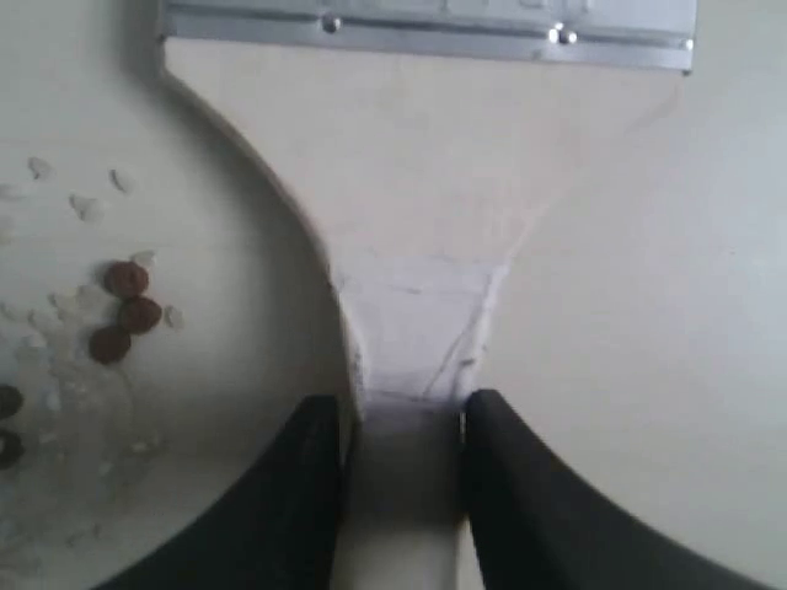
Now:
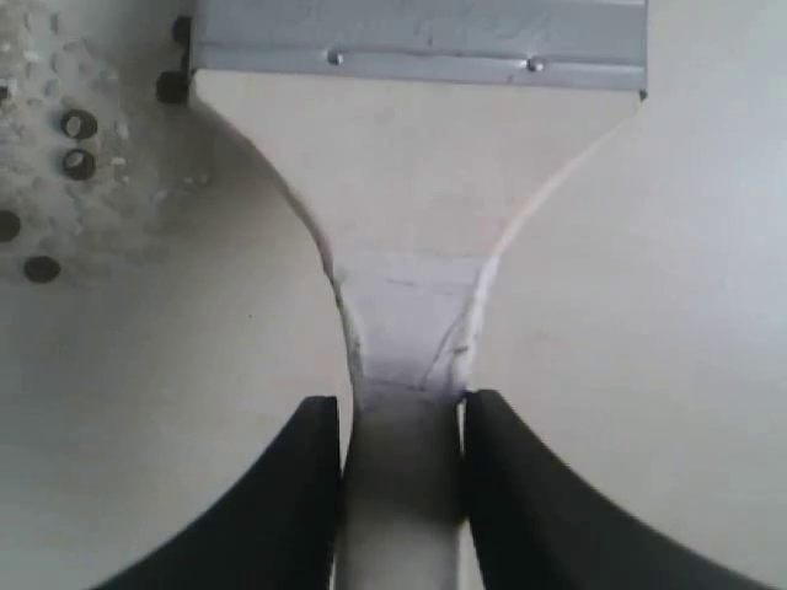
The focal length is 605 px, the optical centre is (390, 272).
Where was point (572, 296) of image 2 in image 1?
hidden
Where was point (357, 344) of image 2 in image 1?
moved
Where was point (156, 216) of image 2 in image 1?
[101, 498]
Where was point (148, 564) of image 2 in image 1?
on the gripper
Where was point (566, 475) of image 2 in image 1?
on the gripper
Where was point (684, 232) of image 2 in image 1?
[744, 418]
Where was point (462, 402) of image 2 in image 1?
on the gripper
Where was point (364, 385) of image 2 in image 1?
moved
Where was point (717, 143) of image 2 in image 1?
[762, 312]
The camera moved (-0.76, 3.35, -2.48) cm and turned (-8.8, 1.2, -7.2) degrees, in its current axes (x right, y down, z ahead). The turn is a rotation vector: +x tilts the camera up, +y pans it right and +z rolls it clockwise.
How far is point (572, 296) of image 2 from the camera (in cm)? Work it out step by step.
In image 1: hidden, so can't triangulate
Depth ≈ 18.0 cm
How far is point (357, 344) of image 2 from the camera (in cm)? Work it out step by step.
In image 1: it moved, so can't triangulate
Depth ≈ 10.9 cm
